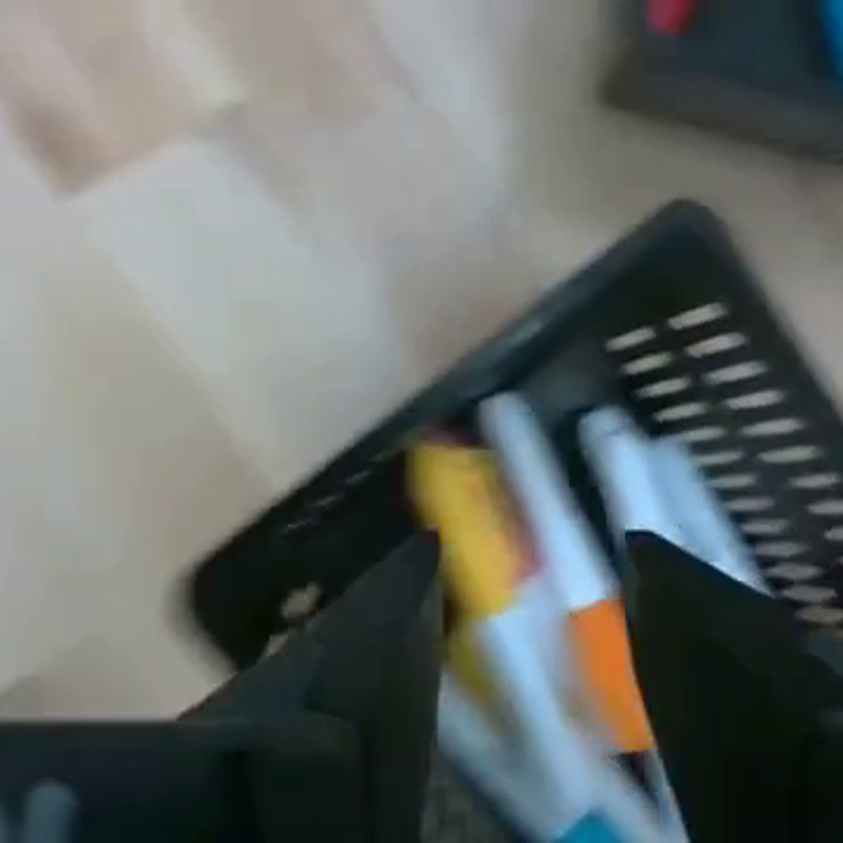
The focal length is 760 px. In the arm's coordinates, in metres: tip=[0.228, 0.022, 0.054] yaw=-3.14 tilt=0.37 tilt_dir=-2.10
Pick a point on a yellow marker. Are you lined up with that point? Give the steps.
Yellow marker: at (462, 528)
Where the gripper would land: (477, 512)
Error right in the image ~ -0.003 m
Error up in the image ~ -0.002 m
Image right, in the arm's axes = (cos(yaw), sin(yaw)) = (cos(-3.14), sin(-3.14)) = (-1.000, -0.002)
Image up, in the arm's axes = (-sin(yaw), cos(yaw)) = (0.002, -1.000)
Move = error right * image right + error up * image up = -0.003 * (-1.000, -0.002) + (-0.002) * (0.002, -1.000) = (0.003, 0.002) m
New position = tip + move = (0.228, 0.022) + (0.003, 0.002) = (0.231, 0.024) m
Distance to move = sqrt(0.003**2 + 0.002**2) = 0.004 m
Lined up (within 0.02 m)? 0.004 < 0.02, so yes
